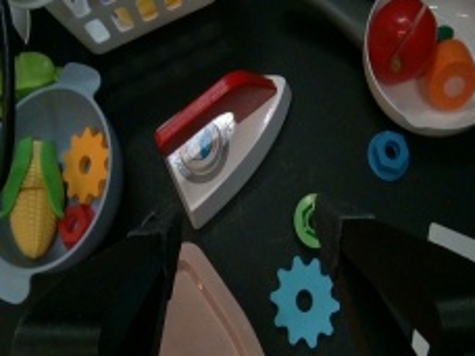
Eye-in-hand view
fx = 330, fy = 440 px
**Question:** Cropping steadily from the right border, which object starts losing pixels first: the toy iron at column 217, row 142 or the blue gear?
**Answer:** the blue gear

**Question:** To start with the leftmost of the two items in the image, which should the arm pick up, the toy iron or the blue gear?
**Answer:** the toy iron

